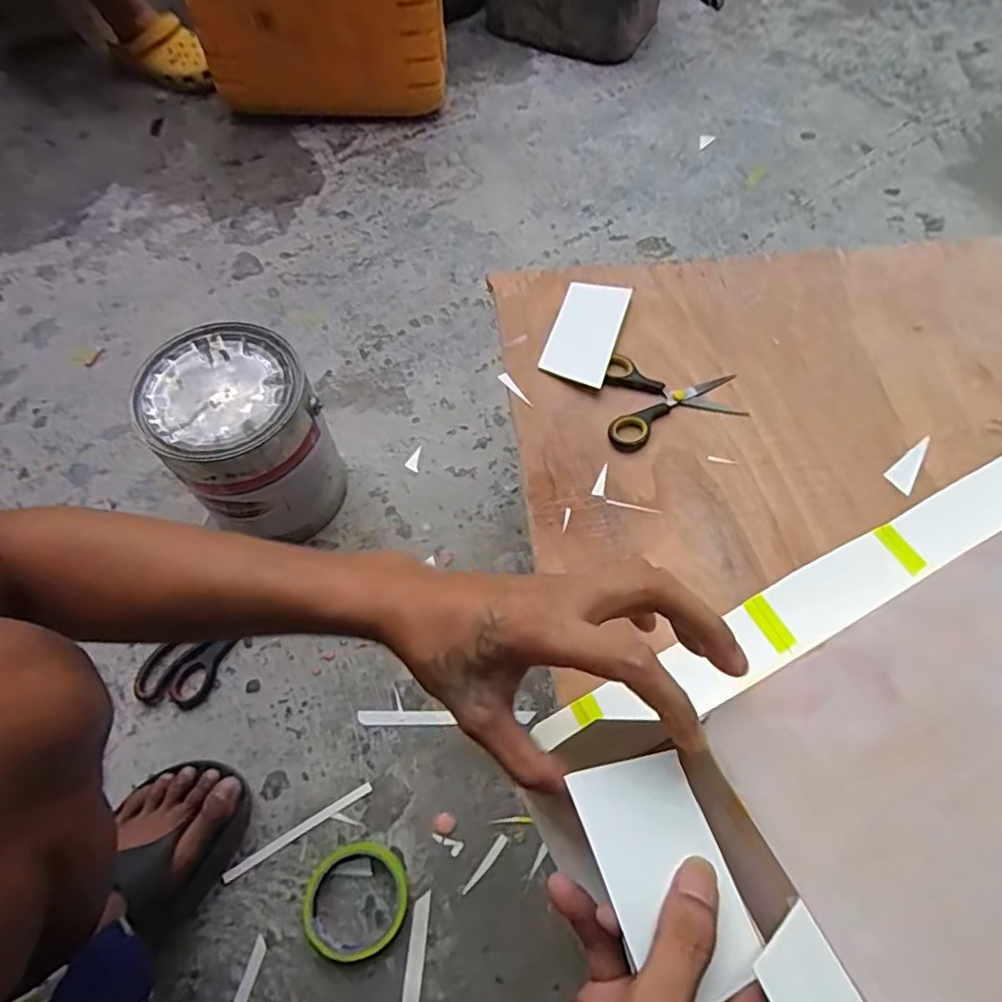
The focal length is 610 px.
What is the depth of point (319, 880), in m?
0.553
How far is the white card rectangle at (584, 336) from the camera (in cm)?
56.2
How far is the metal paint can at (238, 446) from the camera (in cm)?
67.2
